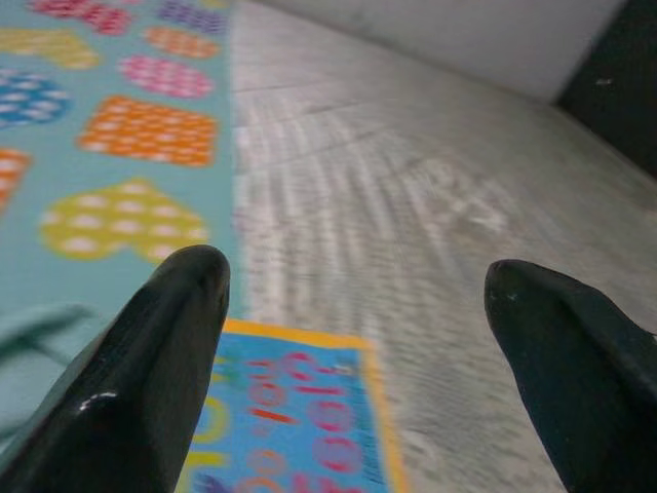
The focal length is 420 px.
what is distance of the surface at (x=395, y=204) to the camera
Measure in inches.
~21.2 in
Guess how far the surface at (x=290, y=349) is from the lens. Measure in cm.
~30.1 cm
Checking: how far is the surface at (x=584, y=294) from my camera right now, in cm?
~7.5 cm
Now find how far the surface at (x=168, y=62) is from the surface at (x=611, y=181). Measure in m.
~1.023 m
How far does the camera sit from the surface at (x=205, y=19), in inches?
~33.4 in
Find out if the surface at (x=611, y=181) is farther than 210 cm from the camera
No
